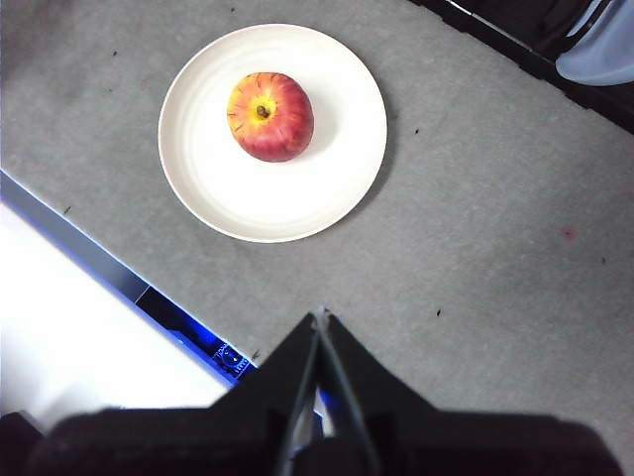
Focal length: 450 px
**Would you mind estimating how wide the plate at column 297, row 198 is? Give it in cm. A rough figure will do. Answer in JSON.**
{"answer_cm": 20}

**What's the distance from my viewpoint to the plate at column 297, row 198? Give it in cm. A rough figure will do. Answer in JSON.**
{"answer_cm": 40}

